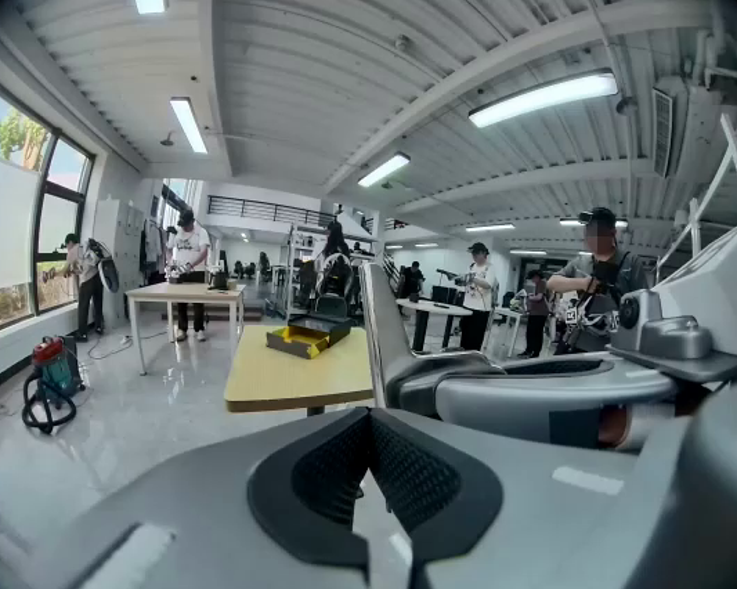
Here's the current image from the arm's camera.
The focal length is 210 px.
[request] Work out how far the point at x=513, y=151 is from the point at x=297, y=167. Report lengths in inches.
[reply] 402.9 in.
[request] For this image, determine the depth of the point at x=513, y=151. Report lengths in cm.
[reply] 659.9 cm.
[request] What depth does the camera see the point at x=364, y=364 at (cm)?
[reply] 205.8 cm.
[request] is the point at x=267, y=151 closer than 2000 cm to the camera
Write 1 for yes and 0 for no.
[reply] 1
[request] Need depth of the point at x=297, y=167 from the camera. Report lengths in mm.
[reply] 10133 mm.
